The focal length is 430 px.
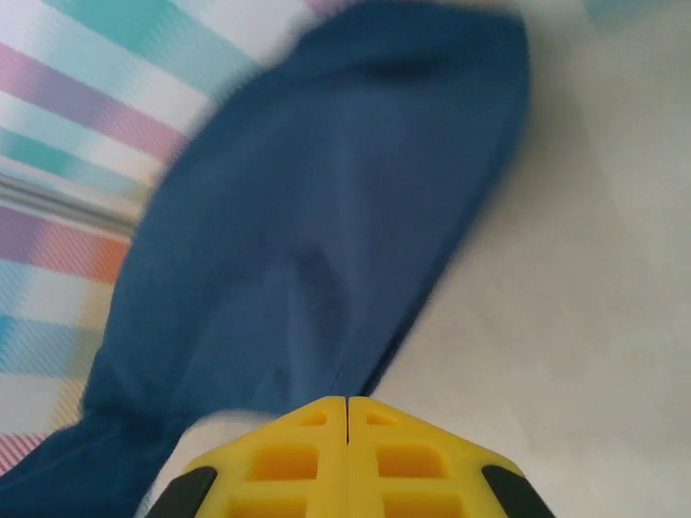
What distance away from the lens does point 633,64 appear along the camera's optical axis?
1.079 ft

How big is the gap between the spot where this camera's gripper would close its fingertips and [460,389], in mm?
295

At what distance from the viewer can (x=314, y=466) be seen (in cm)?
7.1

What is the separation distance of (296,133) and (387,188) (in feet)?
0.345

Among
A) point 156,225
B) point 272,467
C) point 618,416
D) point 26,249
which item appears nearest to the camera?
point 272,467

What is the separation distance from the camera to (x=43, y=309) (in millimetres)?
705

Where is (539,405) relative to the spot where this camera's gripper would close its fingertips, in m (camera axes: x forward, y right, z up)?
(0.219, 0.146, -0.072)

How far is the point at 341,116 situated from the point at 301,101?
0.045 m

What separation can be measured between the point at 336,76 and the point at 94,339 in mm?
646

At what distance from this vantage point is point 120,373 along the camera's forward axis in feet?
1.569

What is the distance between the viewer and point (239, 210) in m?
0.426

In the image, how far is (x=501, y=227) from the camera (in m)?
0.374

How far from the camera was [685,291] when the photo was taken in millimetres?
268

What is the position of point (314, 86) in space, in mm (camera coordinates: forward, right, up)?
(387, -24, 159)

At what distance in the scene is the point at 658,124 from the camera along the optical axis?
11.98 inches

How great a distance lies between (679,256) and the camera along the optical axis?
0.901 feet

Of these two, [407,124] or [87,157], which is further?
[87,157]

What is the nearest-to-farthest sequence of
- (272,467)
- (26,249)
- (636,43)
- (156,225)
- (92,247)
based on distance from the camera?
(272,467) < (636,43) < (156,225) < (26,249) < (92,247)

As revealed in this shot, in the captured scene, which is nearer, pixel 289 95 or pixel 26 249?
pixel 289 95

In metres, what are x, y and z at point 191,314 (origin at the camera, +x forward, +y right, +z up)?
(0.456, -0.160, -0.058)

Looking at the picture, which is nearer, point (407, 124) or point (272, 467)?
point (272, 467)

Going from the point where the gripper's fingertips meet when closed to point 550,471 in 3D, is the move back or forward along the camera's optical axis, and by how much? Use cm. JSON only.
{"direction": "forward", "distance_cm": 20.2}

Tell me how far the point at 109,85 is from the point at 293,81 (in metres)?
0.245

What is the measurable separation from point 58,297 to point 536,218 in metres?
0.753

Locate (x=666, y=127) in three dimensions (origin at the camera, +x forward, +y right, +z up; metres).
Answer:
(0.300, 0.233, 0.095)

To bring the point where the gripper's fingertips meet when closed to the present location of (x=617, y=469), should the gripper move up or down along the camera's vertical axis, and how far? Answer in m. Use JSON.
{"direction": "down", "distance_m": 0.099}
